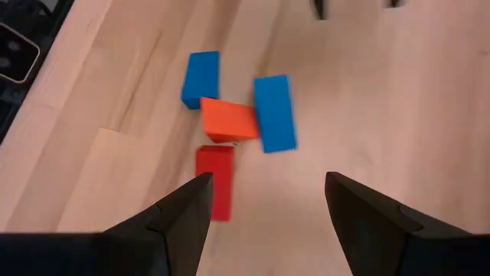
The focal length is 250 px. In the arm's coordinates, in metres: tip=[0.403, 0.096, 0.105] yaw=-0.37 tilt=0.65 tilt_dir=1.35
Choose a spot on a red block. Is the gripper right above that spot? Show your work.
Red block: at (213, 156)
Going straight down, the gripper lands at: (273, 196)
Error right in the picture ≈ -0.047 m
Error up in the picture ≈ 0.030 m
Picture right, in the arm's axes = (cos(yaw), sin(yaw)) = (cos(-0.37), sin(-0.37)) = (0.932, -0.362)
Picture up, in the arm's axes = (-sin(yaw), cos(yaw)) = (0.362, 0.932)
Move = error right × picture right + error up × picture up = -0.047 × (0.932, -0.362) + 0.030 × (0.362, 0.932) = (-0.033, 0.045) m
Goal = tip + move = (0.403, 0.096) + (-0.033, 0.045) = (0.370, 0.141) m
Length of the move = √((-0.033)² + 0.045²) = 0.056 m
Lined up (within 0.02 m)? 0.056 ≥ 0.02, so no
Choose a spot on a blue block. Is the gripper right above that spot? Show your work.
Blue block: at (272, 96)
Going straight down, the gripper lands at: (273, 196)
Error right in the picture ≈ 0.000 m
Error up in the picture ≈ 0.082 m
Picture right, in the arm's axes = (cos(yaw), sin(yaw)) = (cos(-0.37), sin(-0.37)) = (0.932, -0.362)
Picture up, in the arm's axes = (-sin(yaw), cos(yaw)) = (0.362, 0.932)
Move = error right × picture right + error up × picture up = 0.000 × (0.932, -0.362) + 0.082 × (0.362, 0.932) = (0.030, 0.076) m
Goal = tip + move = (0.403, 0.096) + (0.030, 0.076) = (0.433, 0.172) m
Length of the move = √(0.030² + 0.076²) = 0.082 m
Lined up (within 0.02 m)? 0.082 ≥ 0.02, so no
